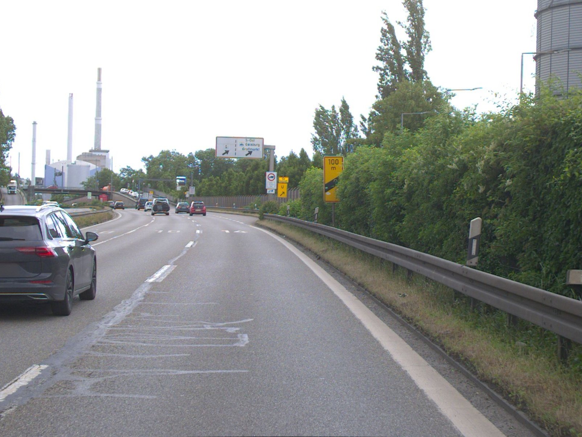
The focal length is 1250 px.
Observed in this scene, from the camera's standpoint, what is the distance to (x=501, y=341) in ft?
39.5

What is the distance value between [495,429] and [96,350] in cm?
549

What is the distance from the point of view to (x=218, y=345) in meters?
13.3

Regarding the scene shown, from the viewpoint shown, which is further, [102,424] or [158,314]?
[158,314]

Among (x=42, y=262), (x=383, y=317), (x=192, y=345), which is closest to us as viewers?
(x=192, y=345)

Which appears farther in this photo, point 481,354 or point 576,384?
point 481,354

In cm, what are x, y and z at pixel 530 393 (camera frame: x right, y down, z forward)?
(172, 125, 899)

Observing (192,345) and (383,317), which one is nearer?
(192,345)

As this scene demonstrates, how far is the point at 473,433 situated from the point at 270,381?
8.96 ft

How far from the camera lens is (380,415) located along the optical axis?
353 inches

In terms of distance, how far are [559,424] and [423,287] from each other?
35.8 ft

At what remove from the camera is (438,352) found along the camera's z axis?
1281cm

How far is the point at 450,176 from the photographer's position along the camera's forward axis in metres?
20.2

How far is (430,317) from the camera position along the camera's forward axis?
15.0 meters

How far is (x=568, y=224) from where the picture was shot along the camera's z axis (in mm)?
12816

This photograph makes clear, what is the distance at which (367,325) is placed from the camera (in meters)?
15.6

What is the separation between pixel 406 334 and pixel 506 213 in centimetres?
282

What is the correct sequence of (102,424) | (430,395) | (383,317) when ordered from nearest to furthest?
1. (102,424)
2. (430,395)
3. (383,317)

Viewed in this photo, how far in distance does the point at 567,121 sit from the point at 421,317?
121 inches

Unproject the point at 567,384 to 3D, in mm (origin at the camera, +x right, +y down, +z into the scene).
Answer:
(1999, 1190, 9030)

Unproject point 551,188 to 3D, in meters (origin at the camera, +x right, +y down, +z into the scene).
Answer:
(2.84, -0.32, 13.62)

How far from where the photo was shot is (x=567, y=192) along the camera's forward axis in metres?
12.9

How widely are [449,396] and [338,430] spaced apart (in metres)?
1.73
